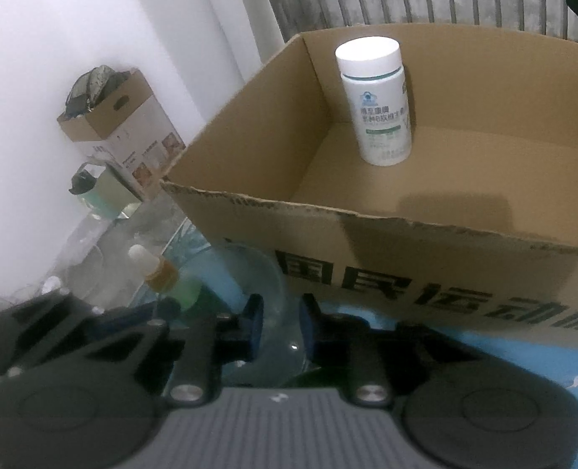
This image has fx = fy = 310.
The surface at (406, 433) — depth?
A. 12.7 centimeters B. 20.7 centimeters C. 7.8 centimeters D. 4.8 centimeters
D
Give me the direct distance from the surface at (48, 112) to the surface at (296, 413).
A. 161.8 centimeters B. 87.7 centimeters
A
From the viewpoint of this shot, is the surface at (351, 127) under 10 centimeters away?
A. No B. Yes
A
